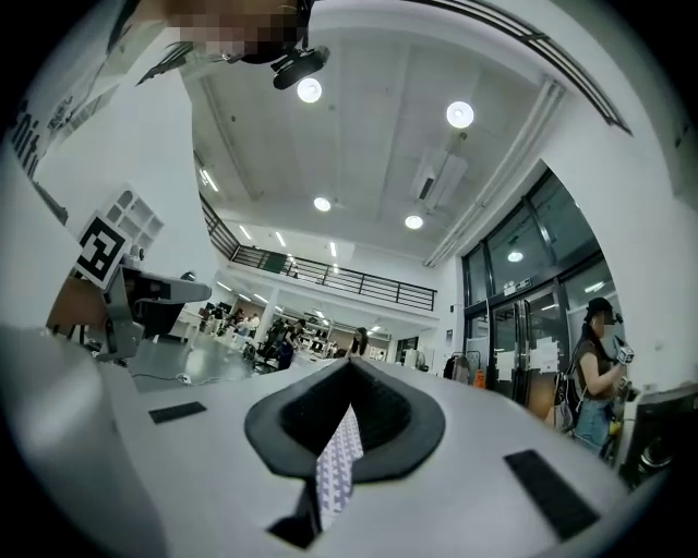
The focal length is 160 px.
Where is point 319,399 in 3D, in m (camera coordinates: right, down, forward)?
(-0.016, 0.066, 0.079)

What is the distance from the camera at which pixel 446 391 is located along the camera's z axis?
0.064 m

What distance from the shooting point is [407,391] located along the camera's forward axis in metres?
0.070

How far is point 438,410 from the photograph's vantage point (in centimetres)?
5.4

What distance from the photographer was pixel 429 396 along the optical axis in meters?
0.063

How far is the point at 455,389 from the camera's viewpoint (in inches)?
2.51

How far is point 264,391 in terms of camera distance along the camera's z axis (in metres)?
0.062

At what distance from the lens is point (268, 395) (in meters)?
0.061

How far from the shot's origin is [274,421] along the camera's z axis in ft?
0.171

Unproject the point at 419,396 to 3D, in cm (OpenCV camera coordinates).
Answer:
(3.4, 5.5, 6.5)

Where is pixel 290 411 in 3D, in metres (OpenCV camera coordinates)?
(-0.027, 0.061, 0.062)

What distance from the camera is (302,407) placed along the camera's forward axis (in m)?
0.069
